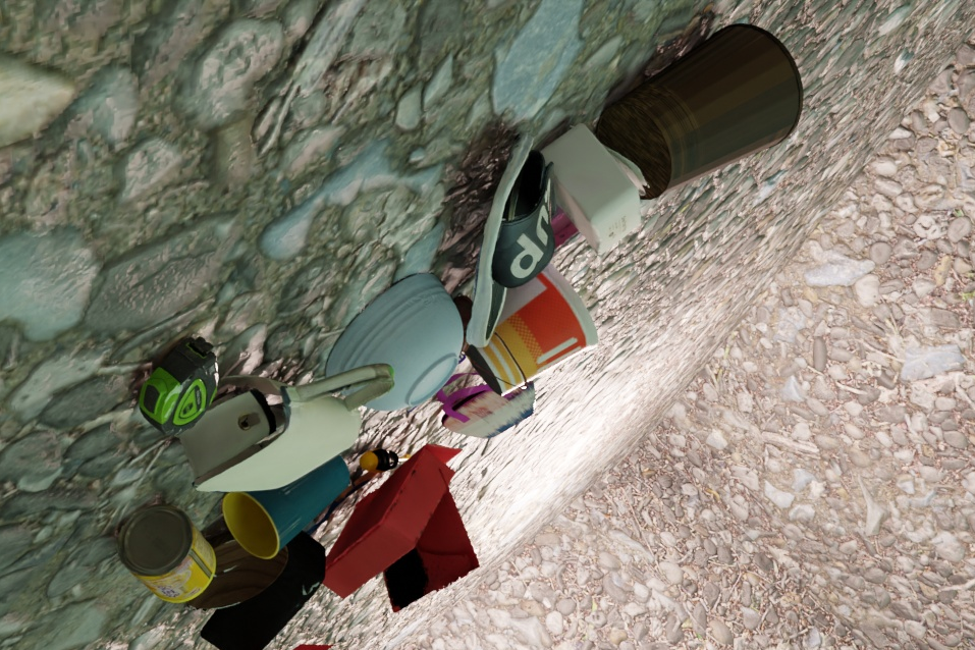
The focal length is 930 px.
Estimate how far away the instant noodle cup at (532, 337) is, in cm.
105.8
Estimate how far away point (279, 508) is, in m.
0.922
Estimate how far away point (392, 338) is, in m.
0.867
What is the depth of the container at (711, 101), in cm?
93.6
